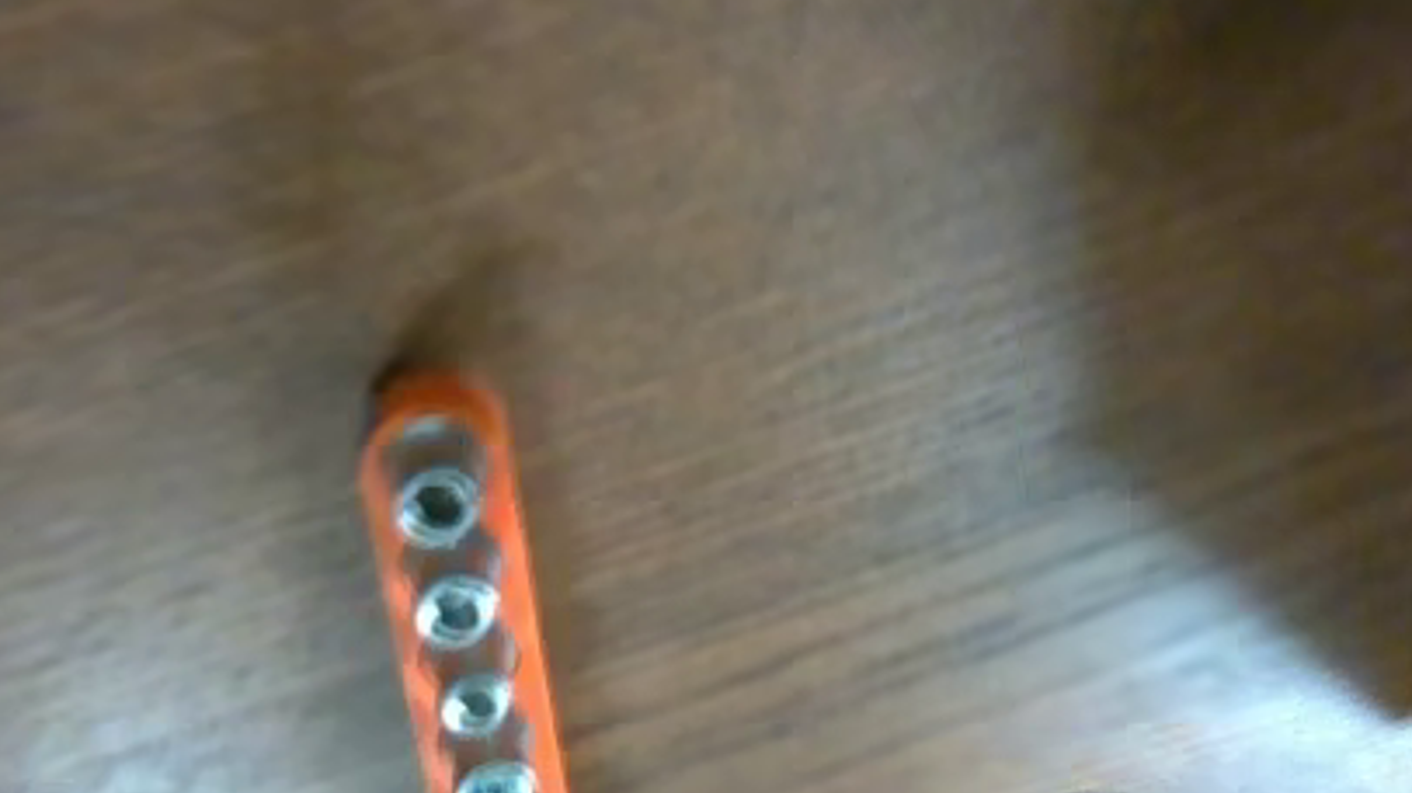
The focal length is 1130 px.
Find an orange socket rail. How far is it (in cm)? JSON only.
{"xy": [443, 506], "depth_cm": 11.8}
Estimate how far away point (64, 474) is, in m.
0.130
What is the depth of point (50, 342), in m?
0.123
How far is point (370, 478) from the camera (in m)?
0.125
